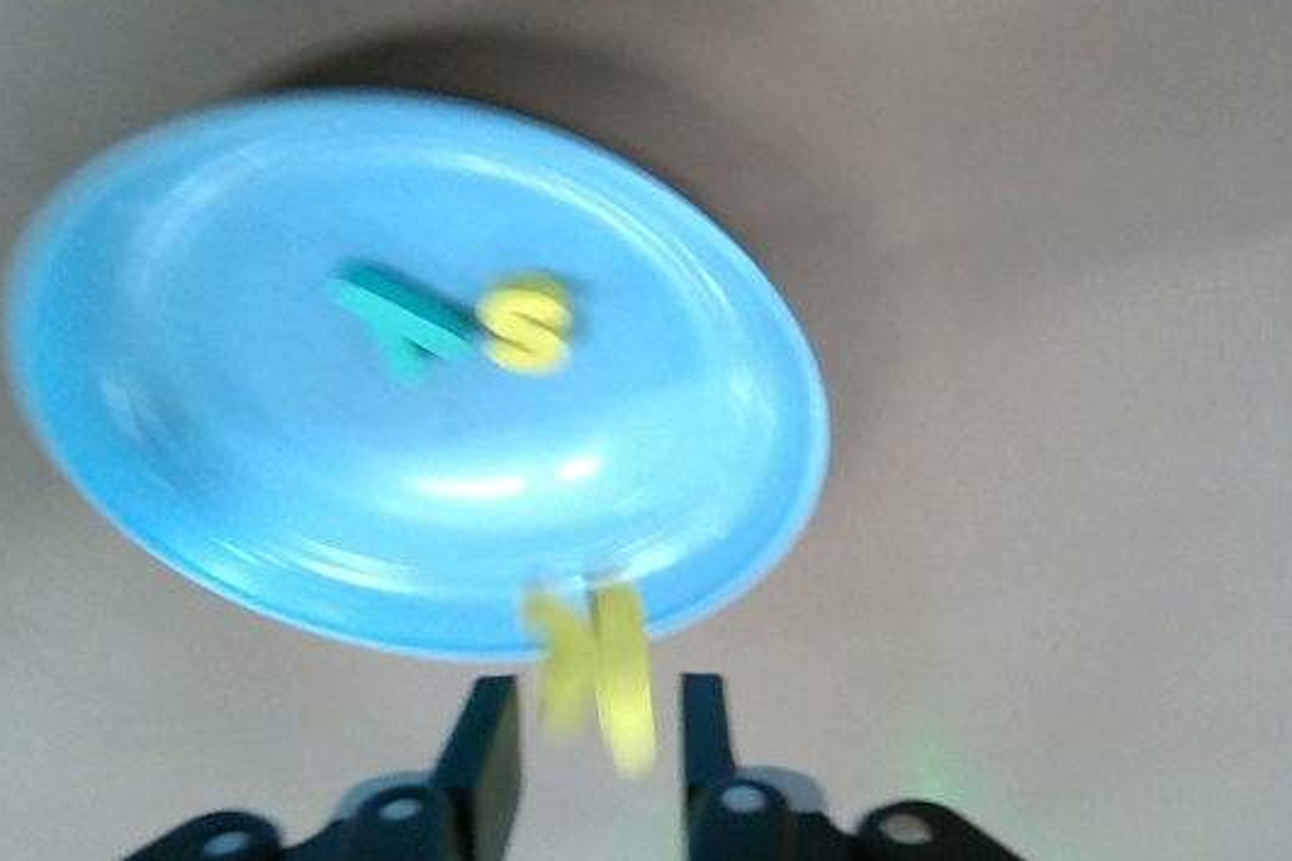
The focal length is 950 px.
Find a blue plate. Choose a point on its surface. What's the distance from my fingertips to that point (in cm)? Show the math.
Where the fingertips would meet: at (600, 727), depth ≈ 16.4 cm
Blue plate: at (363, 504), depth ≈ 28.2 cm
Ahead = object depth - fingertip depth = 28.2 - 16.4 = 11.8 cm
Right of the fingertips ≈ -7.8 cm
Down from the fingertips ≈ -2.2 cm
Straight-line distance = sqrt(ahead^2 + right^2 + down^2) = sqrt(11.8^2 + (-7.8)^2 + (-2.2)^2) = 14.3 cm
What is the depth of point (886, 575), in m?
0.318
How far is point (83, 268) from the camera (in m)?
0.211
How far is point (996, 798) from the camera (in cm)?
44.2
